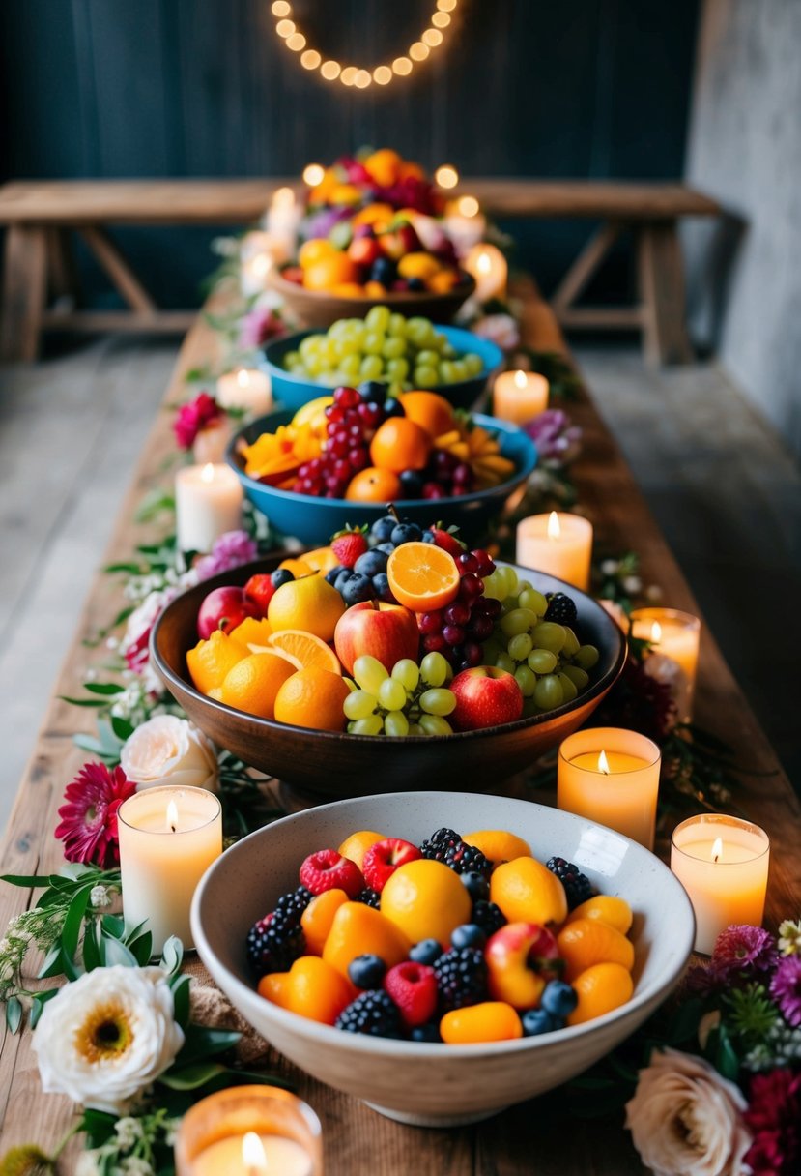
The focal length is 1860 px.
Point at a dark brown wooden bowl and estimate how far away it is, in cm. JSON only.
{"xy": [380, 752], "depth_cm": 130.1}
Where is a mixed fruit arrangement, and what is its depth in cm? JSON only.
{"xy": [391, 636], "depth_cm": 135.4}
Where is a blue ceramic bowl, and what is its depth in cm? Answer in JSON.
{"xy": [354, 514], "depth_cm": 172.0}
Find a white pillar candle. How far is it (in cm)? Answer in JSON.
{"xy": [165, 856], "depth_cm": 128.5}
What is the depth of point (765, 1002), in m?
1.21
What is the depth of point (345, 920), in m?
1.15
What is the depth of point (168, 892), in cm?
129.5
